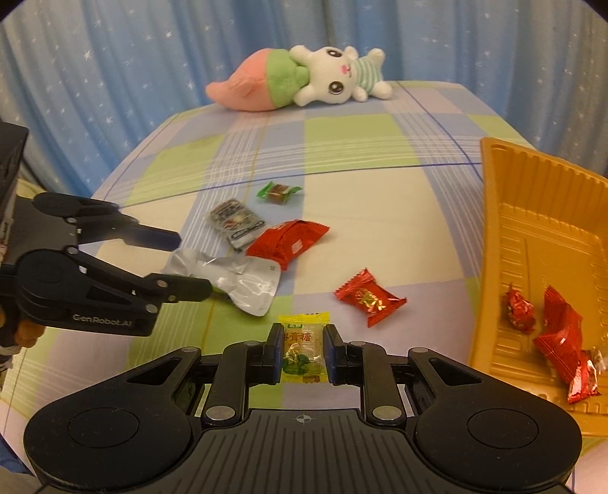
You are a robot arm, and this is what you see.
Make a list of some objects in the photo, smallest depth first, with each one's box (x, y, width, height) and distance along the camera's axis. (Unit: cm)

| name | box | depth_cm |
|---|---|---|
| clear plastic snack packet | [278, 312, 52, 71] | 13.4 |
| red candy wrapper | [507, 286, 28, 48] | 16.2 |
| red candy wrapper | [334, 268, 73, 60] | 20.7 |
| red candy wrapper | [246, 220, 83, 51] | 24.3 |
| clear plastic snack packet | [209, 199, 57, 52] | 27.4 |
| white plush toy | [290, 45, 102, 61] | 43.6 |

